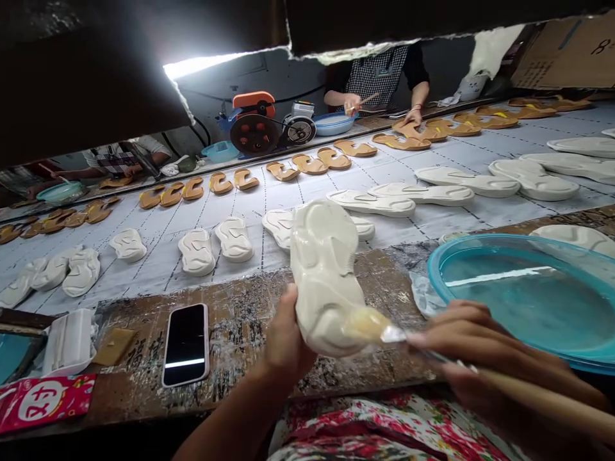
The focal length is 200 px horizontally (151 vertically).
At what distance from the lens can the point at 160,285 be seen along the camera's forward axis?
18.85 inches

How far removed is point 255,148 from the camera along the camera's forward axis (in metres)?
0.95

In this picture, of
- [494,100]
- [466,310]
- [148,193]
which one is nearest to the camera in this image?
[466,310]

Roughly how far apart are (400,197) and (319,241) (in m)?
0.46

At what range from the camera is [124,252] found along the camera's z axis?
22.01 inches

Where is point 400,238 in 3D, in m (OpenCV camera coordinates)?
(0.216, 0.026, 0.539)

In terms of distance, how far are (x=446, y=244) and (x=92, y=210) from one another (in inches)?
54.40

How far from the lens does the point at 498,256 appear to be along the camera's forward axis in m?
0.41

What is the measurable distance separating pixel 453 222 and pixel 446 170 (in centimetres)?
26.8

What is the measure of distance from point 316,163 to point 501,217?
62.5 centimetres

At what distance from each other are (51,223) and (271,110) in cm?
128.5

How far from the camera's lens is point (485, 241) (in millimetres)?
436

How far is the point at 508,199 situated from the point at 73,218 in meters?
1.64

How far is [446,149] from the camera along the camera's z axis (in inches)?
33.55

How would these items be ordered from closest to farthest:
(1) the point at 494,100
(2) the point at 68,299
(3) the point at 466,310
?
(3) the point at 466,310
(2) the point at 68,299
(1) the point at 494,100

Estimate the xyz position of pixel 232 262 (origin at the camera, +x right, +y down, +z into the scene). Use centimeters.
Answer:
(-19.7, 11.0, 50.8)

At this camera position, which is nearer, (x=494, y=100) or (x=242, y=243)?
(x=242, y=243)

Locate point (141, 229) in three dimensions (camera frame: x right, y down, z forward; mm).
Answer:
(-652, -6, 699)

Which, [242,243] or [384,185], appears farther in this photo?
[384,185]

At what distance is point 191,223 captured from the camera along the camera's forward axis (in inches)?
27.11

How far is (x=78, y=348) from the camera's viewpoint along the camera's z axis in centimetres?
32.2

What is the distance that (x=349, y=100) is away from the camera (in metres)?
0.93
